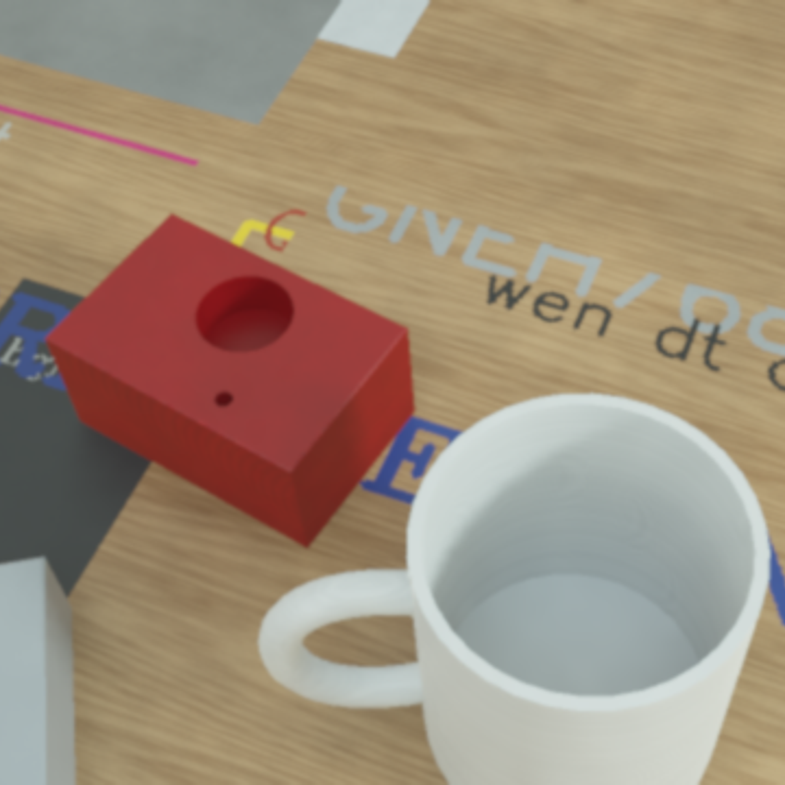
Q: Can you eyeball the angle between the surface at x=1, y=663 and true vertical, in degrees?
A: 90
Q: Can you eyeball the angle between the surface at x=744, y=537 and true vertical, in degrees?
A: 2
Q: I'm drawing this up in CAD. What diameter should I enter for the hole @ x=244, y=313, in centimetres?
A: 2.8
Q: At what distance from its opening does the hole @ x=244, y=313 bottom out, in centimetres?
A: 1.5
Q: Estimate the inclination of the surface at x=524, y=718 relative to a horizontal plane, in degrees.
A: 90
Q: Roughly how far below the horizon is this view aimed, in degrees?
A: 54
